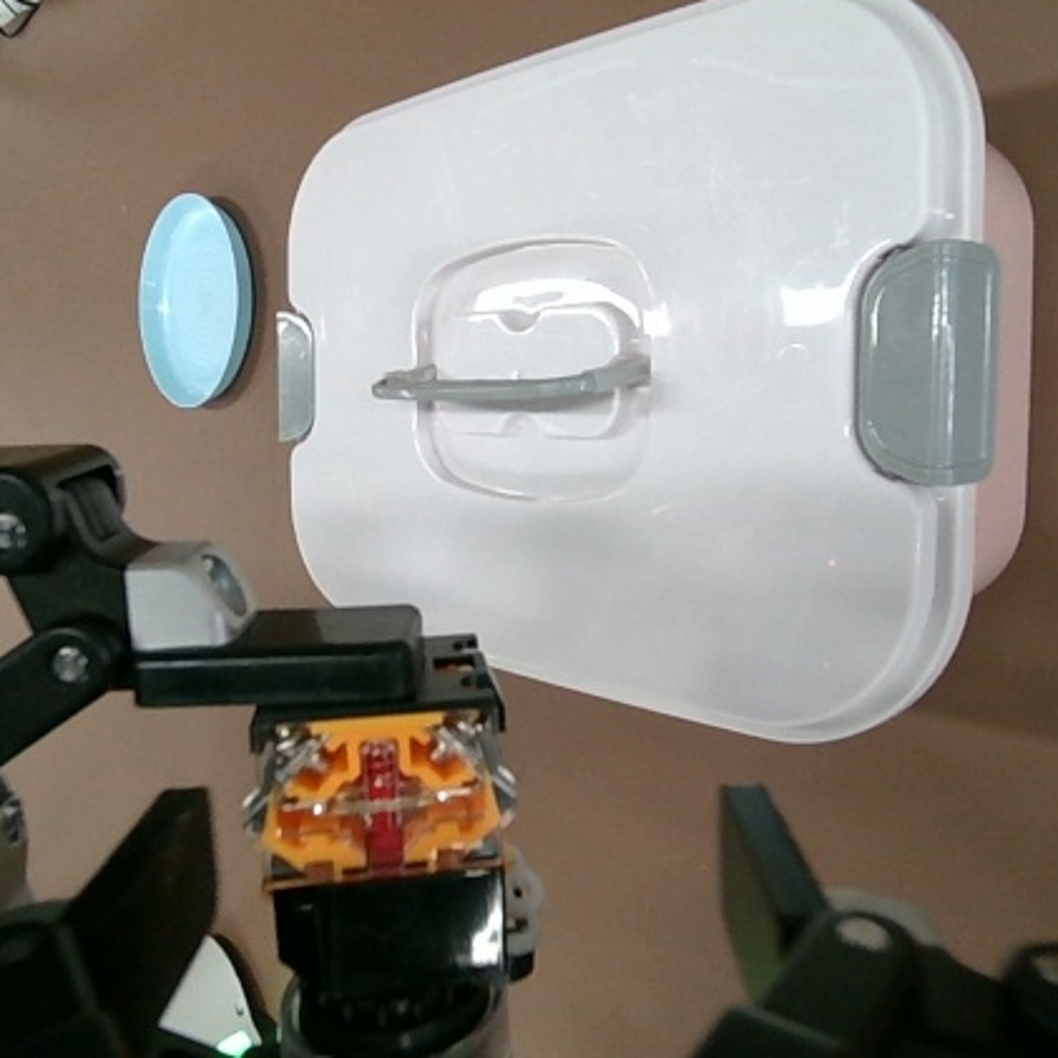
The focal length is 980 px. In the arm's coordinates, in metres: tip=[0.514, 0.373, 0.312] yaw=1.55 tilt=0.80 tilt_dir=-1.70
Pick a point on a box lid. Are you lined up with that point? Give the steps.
Box lid: pixel (725, 232)
Spot straight below the gripper: (464, 812)
Error right in the picture ≈ -0.053 m, ignoring height (the point only appears right of the landing spot because of the viewpoint)
Error up in the picture ≈ 0.125 m
Picture right, in the arm's axes = (cos(yaw), sin(yaw)) = (cos(1.55), sin(1.55)) = (0.021, 1.000)
Picture up, in the arm's axes = (-sin(yaw), cos(yaw)) = (-1.000, 0.021)
Move = error right × picture right + error up × picture up = -0.053 × (0.021, 1.000) + 0.125 × (-1.000, 0.021) = (-0.126, -0.050) m
Goal = tip + move = (0.514, 0.373) + (-0.126, -0.050) = (0.388, 0.323) m
Distance to move = √((-0.126)² + (-0.050)²) = 0.136 m
Lined up (within 0.02 m)? 0.136 ≥ 0.02, so no
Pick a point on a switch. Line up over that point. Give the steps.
Switch: pixel (375, 797)
Spot straight below the gripper: (464, 812)
Error right in the picture ≈ -0.012 m
Error up in the picture ≈ 0.003 m
Picture right, in the arm's axes = (cos(yaw), sin(yaw)) = (cos(1.55), sin(1.55)) = (0.021, 1.000)
Picture up, in the arm's axes = (-sin(yaw), cos(yaw)) = (-1.000, 0.021)
Move = error right × picture right + error up × picture up = -0.012 × (0.021, 1.000) + 0.003 × (-1.000, 0.021) = (-0.003, -0.012) m
Goal = tip + move = (0.514, 0.373) + (-0.003, -0.012) = (0.511, 0.361) m
Distance to move = √((-0.003)² + (-0.012)²) = 0.012 m
Already lined up (within 0.02 m)? 0.012 < 0.02, so yes
